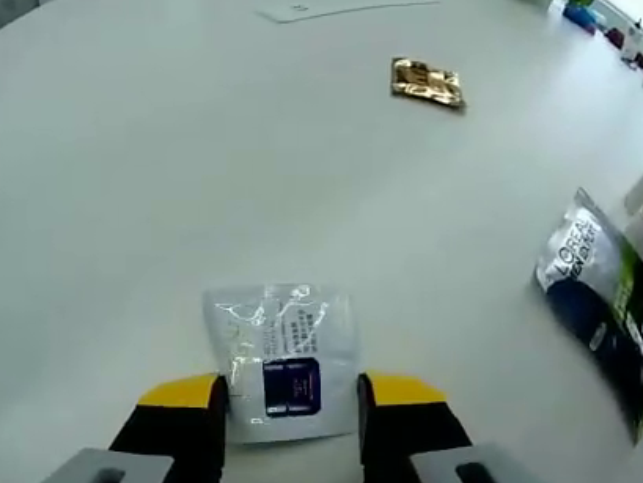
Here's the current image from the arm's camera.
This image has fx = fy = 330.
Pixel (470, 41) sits 320 millimetres from the camera.
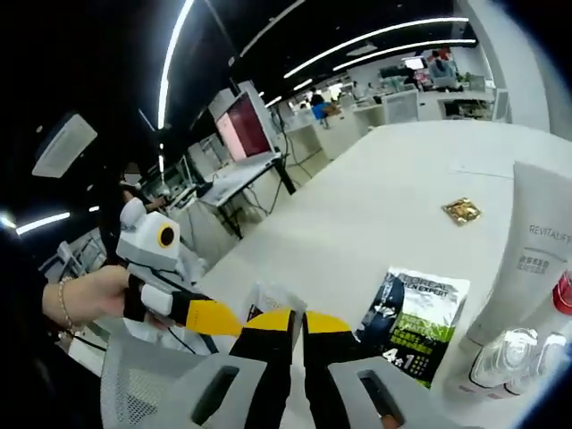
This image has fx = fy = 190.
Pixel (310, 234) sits 396 millimetres from the camera.
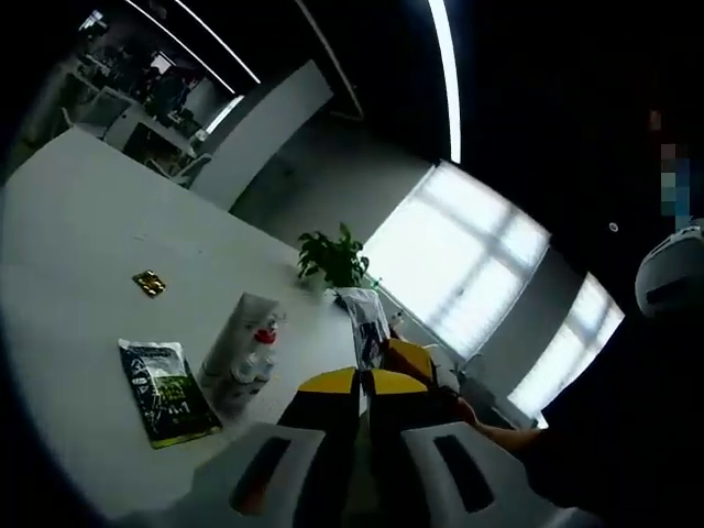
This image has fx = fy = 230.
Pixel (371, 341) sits 136 millimetres from the camera.
